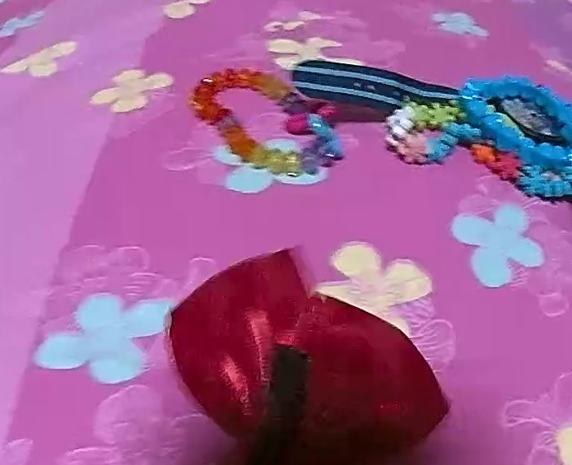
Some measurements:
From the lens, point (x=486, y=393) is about 14.0 centimetres away.
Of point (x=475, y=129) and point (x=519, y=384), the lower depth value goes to point (x=519, y=384).
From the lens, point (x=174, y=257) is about 17.3 centimetres away.
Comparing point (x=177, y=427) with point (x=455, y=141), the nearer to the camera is point (x=177, y=427).
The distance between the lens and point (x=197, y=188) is 19.6 centimetres.
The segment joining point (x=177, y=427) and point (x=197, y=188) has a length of 9.6 centimetres.
